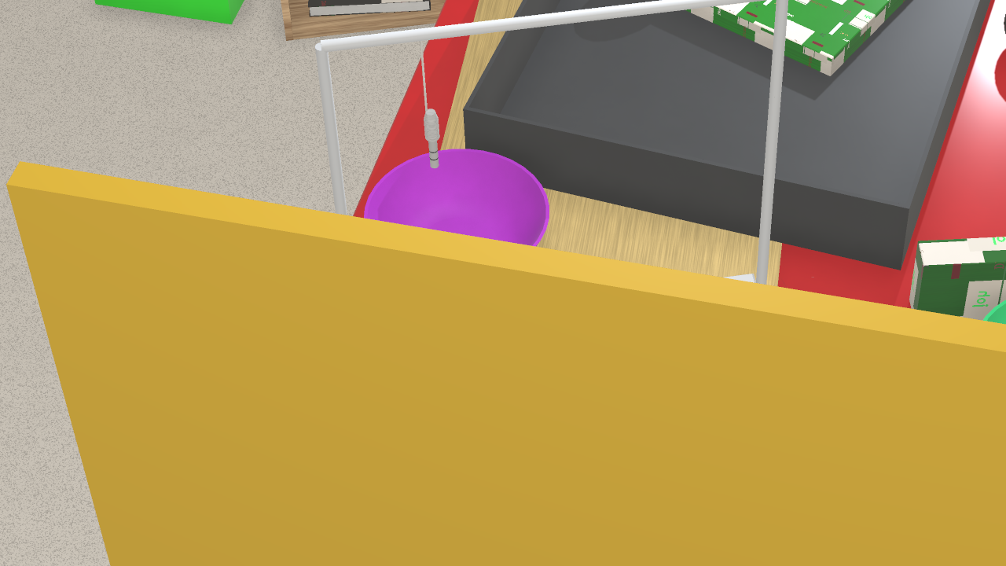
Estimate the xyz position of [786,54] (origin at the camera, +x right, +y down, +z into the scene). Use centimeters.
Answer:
(26.8, -21.6, 211.4)

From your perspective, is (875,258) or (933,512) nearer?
(933,512)

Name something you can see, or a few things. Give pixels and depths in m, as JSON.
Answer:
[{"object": "plug", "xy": [432, 135], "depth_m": 1.628}]

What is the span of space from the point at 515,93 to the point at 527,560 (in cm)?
74.7

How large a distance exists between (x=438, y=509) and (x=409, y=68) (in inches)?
84.05

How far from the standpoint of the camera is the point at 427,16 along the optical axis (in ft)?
11.698

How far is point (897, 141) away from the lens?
6.667 feet

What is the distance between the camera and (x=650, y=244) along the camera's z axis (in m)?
1.958

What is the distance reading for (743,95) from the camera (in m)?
2.082

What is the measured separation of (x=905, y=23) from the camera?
2143mm

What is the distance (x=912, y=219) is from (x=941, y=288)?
0.095m

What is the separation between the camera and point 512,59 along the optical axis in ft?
6.804

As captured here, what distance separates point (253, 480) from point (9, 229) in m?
1.930

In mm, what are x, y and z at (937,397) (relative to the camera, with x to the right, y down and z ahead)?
(238, 63, 1224)

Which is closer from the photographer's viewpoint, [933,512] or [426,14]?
[933,512]

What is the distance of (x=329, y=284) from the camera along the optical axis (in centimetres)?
128.8

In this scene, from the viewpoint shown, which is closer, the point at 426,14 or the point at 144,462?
the point at 144,462

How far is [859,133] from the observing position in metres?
2.042
